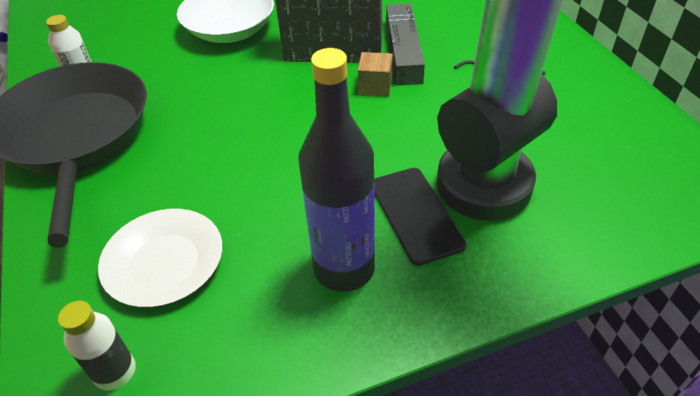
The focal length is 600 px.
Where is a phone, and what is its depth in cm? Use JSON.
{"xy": [418, 217], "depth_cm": 77.1}
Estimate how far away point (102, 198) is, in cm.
82.6
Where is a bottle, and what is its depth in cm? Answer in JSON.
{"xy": [338, 182], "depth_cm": 57.1}
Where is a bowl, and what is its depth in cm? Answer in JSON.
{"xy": [224, 18], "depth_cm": 113.0}
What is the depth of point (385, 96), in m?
0.957
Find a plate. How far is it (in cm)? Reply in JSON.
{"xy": [160, 257], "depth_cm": 74.7}
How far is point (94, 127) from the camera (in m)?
0.925
